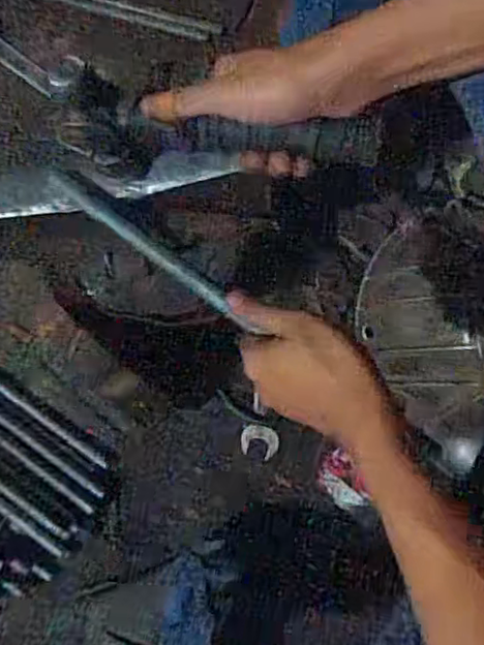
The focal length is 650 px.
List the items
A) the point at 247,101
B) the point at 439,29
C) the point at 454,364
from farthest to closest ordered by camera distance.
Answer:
the point at 454,364
the point at 247,101
the point at 439,29

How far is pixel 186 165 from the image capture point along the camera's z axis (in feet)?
1.588

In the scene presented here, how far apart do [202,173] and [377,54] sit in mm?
179

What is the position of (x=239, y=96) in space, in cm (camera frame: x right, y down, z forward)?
(-0.2, -13.4, 37.2)

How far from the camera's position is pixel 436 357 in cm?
71.3

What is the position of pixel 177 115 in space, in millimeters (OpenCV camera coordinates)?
(-40, -127, 386)

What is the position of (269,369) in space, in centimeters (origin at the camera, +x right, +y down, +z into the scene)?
(1.8, 2.9, 42.0)

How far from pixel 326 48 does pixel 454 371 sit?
43.5cm

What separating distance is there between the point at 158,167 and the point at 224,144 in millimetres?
92

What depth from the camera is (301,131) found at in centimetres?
39.6

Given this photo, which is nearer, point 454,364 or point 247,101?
point 247,101

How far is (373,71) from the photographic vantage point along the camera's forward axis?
355 millimetres

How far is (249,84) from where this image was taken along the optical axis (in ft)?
1.210

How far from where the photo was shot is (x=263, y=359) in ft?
1.386

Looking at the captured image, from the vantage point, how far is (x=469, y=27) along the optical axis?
13.08 inches

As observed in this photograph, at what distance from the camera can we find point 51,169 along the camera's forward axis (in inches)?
18.68

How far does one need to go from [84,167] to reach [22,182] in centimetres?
5.1

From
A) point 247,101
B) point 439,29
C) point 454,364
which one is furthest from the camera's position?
point 454,364

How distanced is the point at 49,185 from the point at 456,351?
0.449 meters

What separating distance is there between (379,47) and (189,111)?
0.118 meters

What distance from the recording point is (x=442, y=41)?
33.9cm
